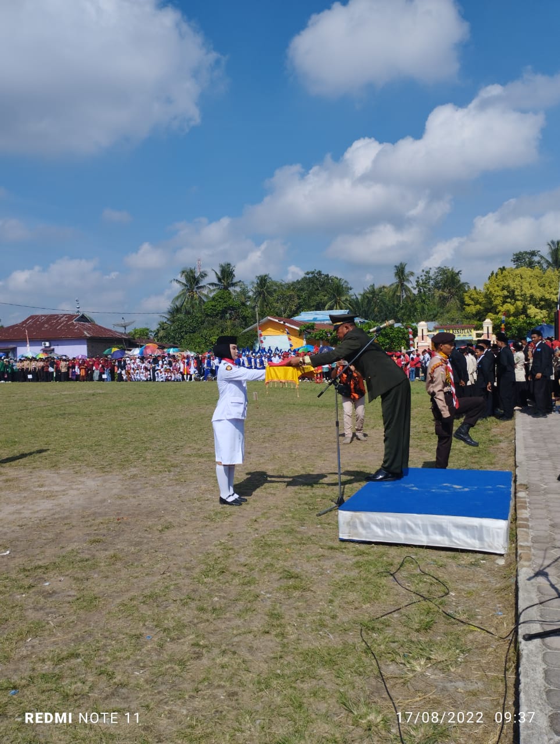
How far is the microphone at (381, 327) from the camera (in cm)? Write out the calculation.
Opposite edges: (368, 333), (394, 320)
Actual span across the view ≈ 32.4 cm
Apparent span = √((394 − 368)² + (333 − 320)²) = 29 px
Focal length ≈ 600 px
Depth = focal length × actual span / apparent span = 600 × 32.4 / 29 = 670.3 cm
